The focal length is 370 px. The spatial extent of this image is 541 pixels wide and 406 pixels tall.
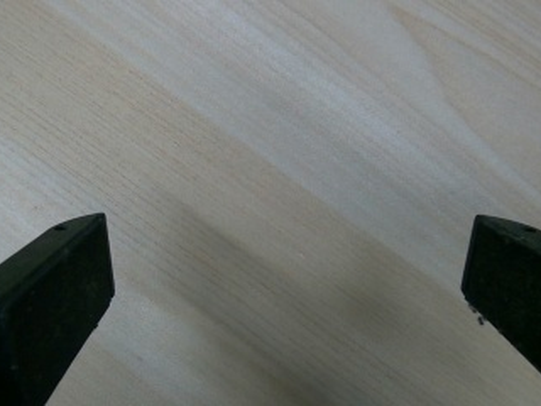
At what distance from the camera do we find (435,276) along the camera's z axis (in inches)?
4.84

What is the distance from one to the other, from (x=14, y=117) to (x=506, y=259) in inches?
5.89

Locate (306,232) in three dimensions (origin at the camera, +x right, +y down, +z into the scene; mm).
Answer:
(12, 10, 122)

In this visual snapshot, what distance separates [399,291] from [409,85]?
0.07 m

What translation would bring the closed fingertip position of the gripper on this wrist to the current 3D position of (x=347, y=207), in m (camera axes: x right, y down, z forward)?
(0.021, -0.005, 0.011)

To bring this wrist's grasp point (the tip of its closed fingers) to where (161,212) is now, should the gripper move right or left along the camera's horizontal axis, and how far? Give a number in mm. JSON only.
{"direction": "left", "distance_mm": 40}

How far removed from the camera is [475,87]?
5.02 inches

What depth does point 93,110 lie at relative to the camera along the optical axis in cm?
12.3

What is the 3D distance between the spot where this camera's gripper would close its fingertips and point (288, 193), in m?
0.01

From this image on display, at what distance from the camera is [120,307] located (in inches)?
4.67

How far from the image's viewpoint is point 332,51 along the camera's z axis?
127mm

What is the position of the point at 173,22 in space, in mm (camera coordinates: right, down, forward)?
(-34, -63, 126)

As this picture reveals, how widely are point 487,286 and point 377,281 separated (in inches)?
1.62

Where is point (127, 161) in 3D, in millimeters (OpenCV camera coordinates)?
(-48, -14, 122)

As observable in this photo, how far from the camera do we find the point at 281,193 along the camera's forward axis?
0.12 metres

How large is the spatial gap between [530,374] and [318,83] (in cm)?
11.8

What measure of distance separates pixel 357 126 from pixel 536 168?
0.06 m

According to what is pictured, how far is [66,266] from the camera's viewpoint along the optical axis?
6.7 centimetres

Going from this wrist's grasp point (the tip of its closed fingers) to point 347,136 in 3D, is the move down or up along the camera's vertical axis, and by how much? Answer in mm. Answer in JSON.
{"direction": "up", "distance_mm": 29}

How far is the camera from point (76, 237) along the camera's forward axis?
7.2cm

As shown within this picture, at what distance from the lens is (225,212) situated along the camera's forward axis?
4.80 inches

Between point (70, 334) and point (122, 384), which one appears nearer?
point (70, 334)

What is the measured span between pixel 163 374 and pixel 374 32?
0.443 feet

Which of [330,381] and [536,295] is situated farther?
[330,381]

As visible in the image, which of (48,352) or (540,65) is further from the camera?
(540,65)
